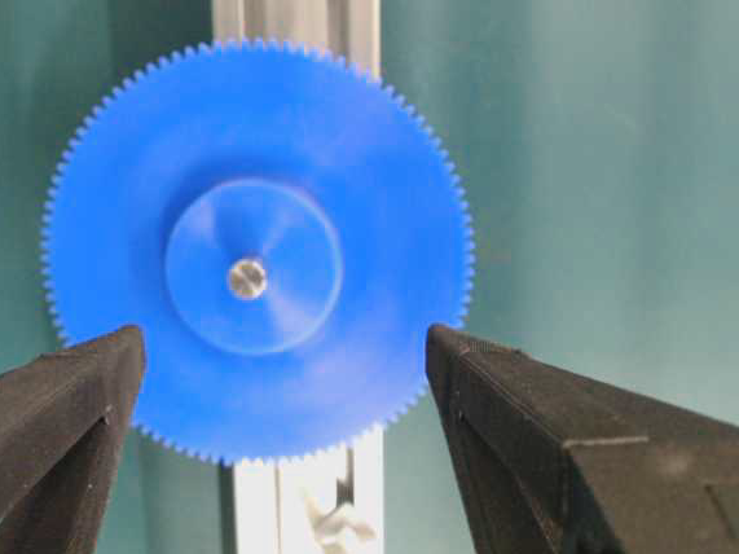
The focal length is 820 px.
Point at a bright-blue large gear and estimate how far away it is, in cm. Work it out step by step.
Location: (268, 154)
Endpoints: (45, 272), (468, 227)
Span in the image = √((468 - 45)² + (272 - 227)²) = 425 px
Physical span ≈ 15.0 cm
Depth = focal length × physical span / span in the image = 820 × 15.0 / 425 = 28.9 cm
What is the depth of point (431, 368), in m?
0.160
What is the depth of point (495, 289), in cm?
34.0
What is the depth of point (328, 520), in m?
0.335
